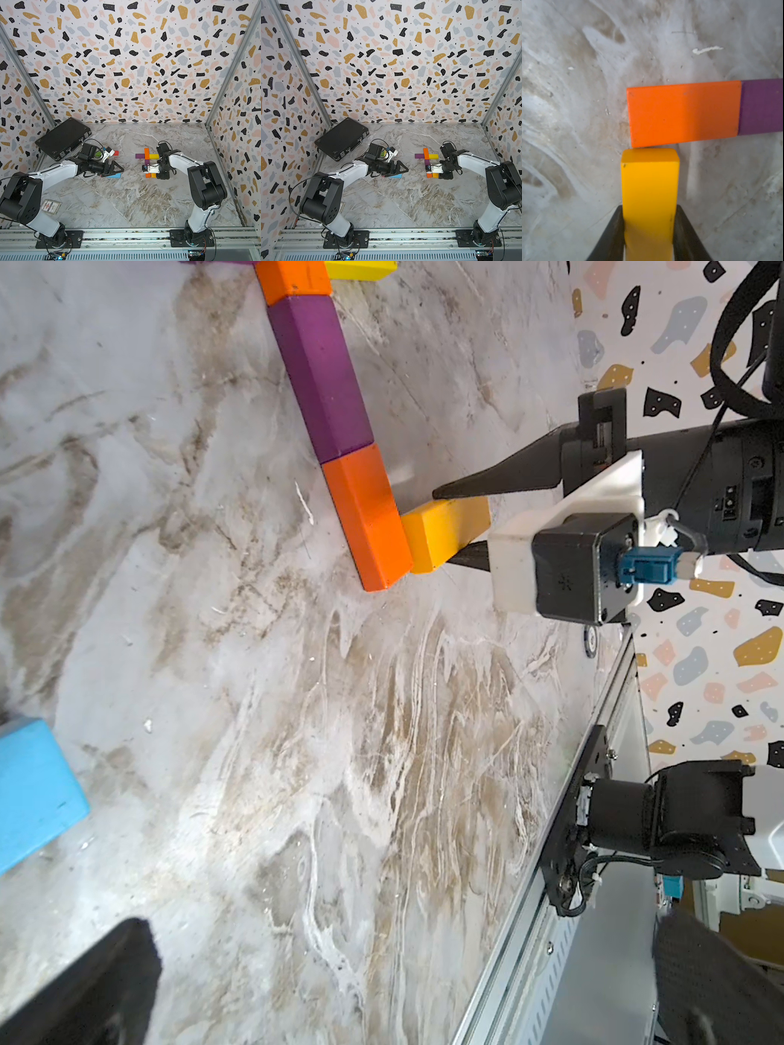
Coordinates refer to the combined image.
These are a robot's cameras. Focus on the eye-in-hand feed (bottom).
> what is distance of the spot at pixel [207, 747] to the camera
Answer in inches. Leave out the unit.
7.2
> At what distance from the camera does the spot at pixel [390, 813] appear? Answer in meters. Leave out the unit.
0.266
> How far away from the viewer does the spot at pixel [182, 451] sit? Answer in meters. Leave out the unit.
0.179
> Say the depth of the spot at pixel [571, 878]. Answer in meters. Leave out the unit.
0.443
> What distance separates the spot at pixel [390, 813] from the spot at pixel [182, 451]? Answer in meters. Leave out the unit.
0.186
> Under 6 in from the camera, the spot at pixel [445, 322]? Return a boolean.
False
